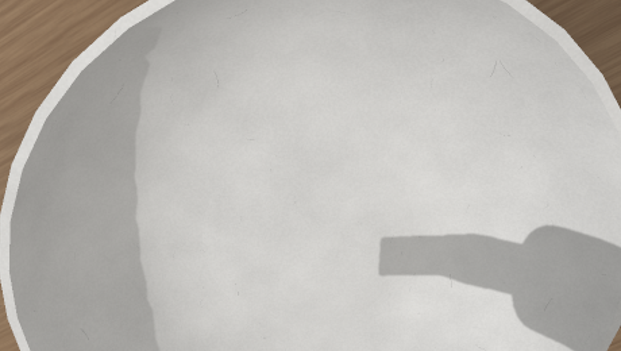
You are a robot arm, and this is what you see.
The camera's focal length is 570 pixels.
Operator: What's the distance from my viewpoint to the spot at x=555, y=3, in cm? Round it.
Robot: About 20 centimetres.
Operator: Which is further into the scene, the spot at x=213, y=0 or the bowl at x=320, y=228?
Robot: The bowl at x=320, y=228.
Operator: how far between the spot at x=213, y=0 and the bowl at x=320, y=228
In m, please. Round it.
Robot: About 0.09 metres.
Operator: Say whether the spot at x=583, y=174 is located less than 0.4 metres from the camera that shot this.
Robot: Yep.
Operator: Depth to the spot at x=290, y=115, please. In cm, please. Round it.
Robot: About 20 centimetres.
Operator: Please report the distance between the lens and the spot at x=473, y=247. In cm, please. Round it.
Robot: About 21 centimetres.
